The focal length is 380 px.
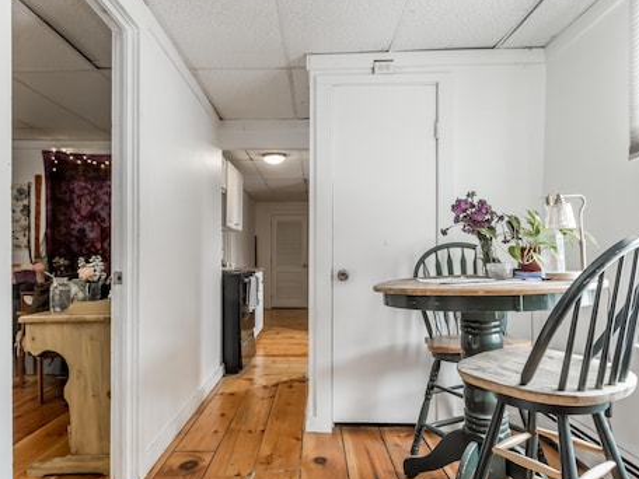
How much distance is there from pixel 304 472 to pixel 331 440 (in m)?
0.35

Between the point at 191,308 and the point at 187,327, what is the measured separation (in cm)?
14

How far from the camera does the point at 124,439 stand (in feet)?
5.27

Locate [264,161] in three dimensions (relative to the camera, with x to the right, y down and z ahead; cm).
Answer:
(-65, -90, 456)

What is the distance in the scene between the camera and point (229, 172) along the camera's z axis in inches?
165

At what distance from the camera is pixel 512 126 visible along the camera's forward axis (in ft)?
7.24

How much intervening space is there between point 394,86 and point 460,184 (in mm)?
671

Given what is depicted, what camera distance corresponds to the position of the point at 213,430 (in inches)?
84.4

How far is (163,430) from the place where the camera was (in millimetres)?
1898

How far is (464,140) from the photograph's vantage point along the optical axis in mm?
2214

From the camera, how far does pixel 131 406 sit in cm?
162

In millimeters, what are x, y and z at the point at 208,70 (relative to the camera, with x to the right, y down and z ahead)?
(-691, -1040, 2445)

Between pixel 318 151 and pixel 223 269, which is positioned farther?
pixel 223 269

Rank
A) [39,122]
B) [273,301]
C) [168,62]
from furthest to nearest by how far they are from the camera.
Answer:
[273,301] > [39,122] > [168,62]

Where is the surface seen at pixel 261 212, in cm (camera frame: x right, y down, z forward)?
(-117, -53, 778)

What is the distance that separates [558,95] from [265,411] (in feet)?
8.19

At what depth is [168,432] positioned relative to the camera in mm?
1963

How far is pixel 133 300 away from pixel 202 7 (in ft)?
4.46

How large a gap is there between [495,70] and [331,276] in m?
1.49

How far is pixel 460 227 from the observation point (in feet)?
7.10

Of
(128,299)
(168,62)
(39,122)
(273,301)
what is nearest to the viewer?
(128,299)

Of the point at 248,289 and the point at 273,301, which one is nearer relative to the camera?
the point at 248,289
